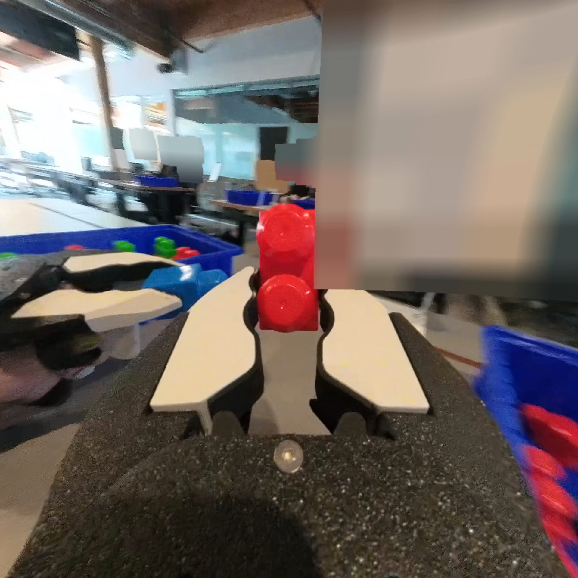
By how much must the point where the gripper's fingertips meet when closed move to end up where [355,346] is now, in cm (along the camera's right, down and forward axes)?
(2.2, 2.9, -6.5)

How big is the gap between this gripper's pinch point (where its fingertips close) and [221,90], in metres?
5.697

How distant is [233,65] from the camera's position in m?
4.076

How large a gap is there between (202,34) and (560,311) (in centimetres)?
624.9

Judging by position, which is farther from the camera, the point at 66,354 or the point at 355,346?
the point at 66,354

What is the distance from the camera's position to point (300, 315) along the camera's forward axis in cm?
10.7

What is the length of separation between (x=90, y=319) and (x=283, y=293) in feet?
0.433

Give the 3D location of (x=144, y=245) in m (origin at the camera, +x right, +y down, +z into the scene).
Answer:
(-0.353, -0.107, 0.595)

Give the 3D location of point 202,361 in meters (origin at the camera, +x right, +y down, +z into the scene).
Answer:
(-0.026, 0.022, 0.073)

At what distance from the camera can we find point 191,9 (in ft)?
13.139

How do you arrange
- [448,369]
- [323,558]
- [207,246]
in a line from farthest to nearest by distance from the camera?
[207,246], [448,369], [323,558]

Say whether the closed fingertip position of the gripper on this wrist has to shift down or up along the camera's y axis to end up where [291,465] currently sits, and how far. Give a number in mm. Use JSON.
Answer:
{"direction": "down", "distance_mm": 48}

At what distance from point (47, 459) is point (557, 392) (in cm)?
52.5

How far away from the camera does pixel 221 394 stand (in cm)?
6.4

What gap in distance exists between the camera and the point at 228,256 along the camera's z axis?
491 millimetres

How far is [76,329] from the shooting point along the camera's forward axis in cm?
15.2

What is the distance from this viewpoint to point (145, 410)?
0.060 metres

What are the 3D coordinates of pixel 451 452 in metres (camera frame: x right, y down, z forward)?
(0.035, 0.035, 0.053)

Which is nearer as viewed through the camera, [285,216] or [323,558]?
[323,558]

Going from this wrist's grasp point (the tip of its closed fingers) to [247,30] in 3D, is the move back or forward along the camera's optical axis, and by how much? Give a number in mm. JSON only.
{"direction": "forward", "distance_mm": 3633}

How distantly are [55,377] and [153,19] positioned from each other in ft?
21.386

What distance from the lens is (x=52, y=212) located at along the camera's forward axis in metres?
1.044

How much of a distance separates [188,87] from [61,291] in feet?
20.360

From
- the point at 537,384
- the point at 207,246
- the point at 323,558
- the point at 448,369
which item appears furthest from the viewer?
the point at 207,246

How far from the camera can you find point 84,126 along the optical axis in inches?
185.91

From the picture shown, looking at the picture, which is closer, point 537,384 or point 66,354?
point 66,354

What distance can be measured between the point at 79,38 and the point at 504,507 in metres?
6.362
